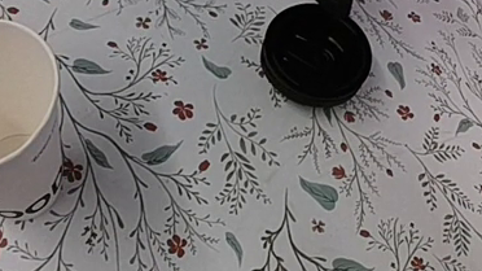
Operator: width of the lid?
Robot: Approximately 0.090m.
